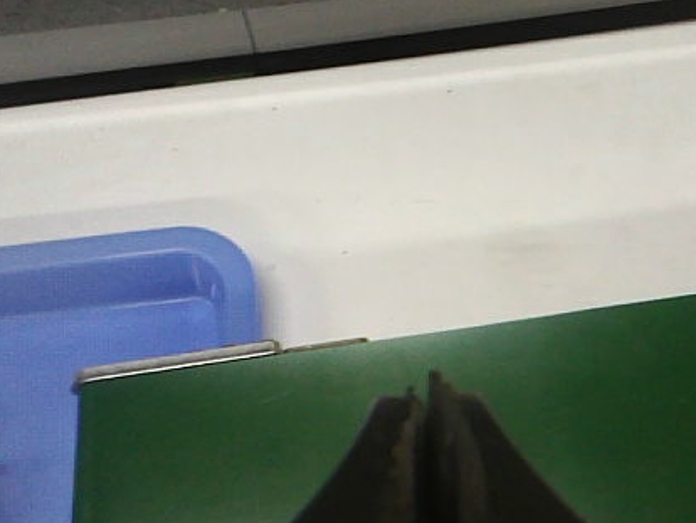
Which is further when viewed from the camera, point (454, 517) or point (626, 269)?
point (626, 269)

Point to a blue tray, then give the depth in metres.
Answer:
(86, 300), 0.402 metres

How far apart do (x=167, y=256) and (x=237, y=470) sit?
0.396 feet

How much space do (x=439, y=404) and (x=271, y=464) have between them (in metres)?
0.198

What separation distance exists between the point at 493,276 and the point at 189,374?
155 mm

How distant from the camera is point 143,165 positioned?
44.5 centimetres

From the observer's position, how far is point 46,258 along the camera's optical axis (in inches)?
15.24

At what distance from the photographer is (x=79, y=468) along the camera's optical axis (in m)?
0.309

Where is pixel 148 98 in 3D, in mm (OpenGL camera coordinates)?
(-108, 89, -465)

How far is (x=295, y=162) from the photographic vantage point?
43.7 centimetres

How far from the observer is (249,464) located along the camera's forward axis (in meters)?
0.301

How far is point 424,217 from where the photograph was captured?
1.356ft

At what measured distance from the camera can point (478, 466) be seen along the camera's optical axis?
92mm

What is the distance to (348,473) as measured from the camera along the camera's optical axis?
0.094m

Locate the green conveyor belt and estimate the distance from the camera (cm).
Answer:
(690,433), 28.8 cm

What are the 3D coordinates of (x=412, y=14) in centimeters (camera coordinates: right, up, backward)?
(3.5, 13.3, -44.2)

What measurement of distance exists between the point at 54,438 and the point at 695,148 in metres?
0.339

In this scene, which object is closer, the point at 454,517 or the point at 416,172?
the point at 454,517

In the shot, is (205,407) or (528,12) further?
(528,12)
